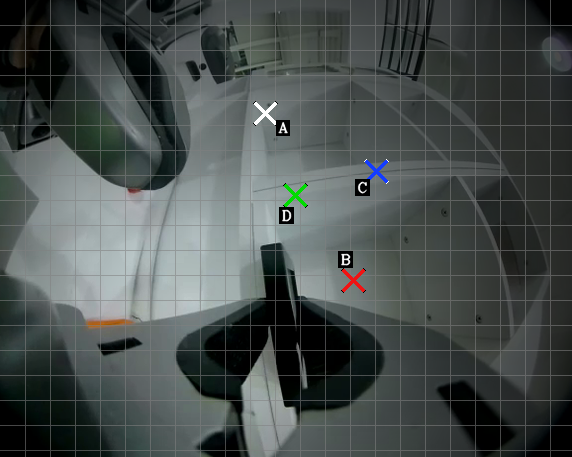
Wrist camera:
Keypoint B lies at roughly 334 mm from the camera.
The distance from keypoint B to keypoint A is 561 mm.
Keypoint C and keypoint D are 109 mm apart.
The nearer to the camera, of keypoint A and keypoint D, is keypoint D.
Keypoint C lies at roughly 165 mm from the camera.
